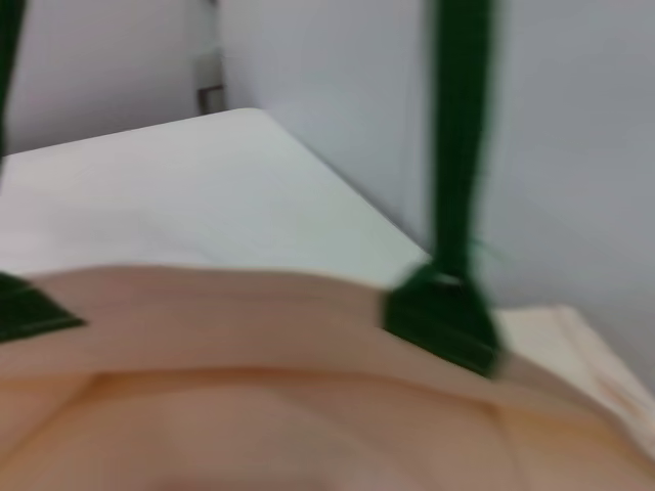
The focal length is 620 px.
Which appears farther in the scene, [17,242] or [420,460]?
[17,242]

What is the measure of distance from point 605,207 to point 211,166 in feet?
1.287

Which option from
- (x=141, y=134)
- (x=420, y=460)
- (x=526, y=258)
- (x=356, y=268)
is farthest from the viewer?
(x=141, y=134)

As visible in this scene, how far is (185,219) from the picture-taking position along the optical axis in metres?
0.540

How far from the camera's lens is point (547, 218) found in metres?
0.385

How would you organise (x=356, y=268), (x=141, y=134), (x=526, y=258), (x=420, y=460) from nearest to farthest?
(x=420, y=460), (x=526, y=258), (x=356, y=268), (x=141, y=134)

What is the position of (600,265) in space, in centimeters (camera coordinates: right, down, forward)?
(15.2, 1.1, 35.8)

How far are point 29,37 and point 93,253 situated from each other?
30.3 centimetres

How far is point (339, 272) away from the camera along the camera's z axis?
0.477 meters

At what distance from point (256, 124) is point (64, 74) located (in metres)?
0.218

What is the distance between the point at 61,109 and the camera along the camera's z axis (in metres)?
0.712

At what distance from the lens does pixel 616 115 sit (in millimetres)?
320

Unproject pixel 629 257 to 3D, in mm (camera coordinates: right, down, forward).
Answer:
(160, 6, 339)

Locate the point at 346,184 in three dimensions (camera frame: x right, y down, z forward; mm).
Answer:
(11, -59, 589)

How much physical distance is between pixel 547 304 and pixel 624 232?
84 mm

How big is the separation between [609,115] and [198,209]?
35.1 cm

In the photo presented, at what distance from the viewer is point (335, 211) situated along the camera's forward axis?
0.551m

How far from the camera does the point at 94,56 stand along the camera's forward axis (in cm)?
70.5

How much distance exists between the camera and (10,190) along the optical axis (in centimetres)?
58.0

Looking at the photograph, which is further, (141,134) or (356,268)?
(141,134)

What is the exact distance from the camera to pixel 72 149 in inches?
25.56

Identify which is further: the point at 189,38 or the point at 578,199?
the point at 189,38

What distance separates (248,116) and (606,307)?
47.8cm
